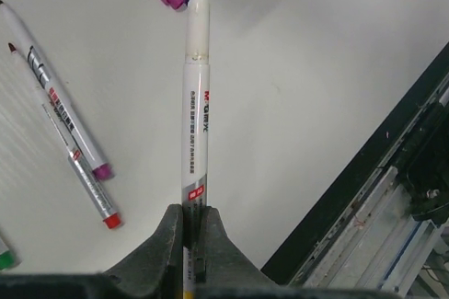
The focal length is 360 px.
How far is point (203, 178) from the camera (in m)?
0.14
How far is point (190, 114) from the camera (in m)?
0.13
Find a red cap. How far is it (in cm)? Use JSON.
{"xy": [113, 221], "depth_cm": 23.2}
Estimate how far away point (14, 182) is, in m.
0.22
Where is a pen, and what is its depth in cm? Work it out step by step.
Location: (48, 79)
Edges: (0, 0), (106, 179)
Size in the image = sqrt((106 - 0)^2 + (179 - 0)^2) = 208 px
Actual size ≈ 13.4 cm
Distance from the camera = focal length * actual size / size in the image = 360 * 13.4 / 208 = 23.2 cm
